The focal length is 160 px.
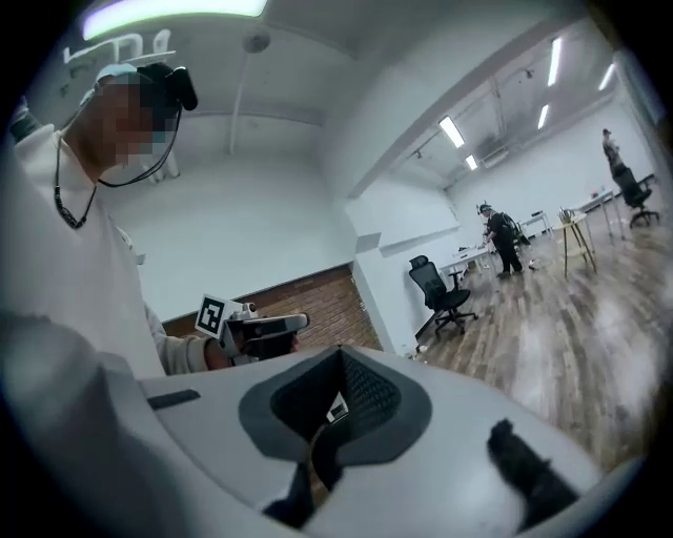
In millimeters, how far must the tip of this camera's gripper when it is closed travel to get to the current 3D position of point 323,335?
1539

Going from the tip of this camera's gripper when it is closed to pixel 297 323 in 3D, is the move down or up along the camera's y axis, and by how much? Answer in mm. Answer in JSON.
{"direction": "down", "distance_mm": 32}

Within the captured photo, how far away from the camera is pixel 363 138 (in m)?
1.324

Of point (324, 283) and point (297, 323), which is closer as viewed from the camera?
point (297, 323)

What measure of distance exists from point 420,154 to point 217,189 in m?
3.467

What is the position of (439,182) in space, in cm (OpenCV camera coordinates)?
(350.9, -301.7, 462.5)

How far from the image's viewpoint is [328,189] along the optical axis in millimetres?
1944

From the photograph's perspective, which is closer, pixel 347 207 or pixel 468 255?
pixel 347 207

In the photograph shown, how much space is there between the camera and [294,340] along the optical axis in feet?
0.828

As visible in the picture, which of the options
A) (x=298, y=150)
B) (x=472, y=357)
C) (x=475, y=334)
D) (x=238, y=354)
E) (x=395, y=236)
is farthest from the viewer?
(x=395, y=236)

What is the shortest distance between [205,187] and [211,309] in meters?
1.678

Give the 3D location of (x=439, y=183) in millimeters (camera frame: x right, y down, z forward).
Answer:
(3535, -3002, 4669)

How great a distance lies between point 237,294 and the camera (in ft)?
3.650

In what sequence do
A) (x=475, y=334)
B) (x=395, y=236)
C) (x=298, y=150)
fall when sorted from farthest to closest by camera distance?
(x=395, y=236) > (x=298, y=150) > (x=475, y=334)

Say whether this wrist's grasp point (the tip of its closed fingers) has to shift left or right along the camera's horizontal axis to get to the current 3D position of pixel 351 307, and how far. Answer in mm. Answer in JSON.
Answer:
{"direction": "right", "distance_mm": 152}

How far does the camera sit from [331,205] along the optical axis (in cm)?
183.2

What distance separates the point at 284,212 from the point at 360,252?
0.940 m

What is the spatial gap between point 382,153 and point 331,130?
837 millimetres

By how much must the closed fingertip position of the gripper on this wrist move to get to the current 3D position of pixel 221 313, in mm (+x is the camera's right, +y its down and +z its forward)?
(-177, 19, 103)

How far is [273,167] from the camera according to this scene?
5.355 ft

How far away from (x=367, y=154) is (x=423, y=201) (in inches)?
116.46

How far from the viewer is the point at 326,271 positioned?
174.5 centimetres

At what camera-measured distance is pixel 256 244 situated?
1.304 meters

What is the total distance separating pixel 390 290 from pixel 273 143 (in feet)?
7.767

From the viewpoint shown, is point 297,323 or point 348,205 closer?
point 297,323

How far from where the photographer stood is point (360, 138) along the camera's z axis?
1.349 m

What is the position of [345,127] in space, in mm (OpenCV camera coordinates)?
(71, -1560, 1416)
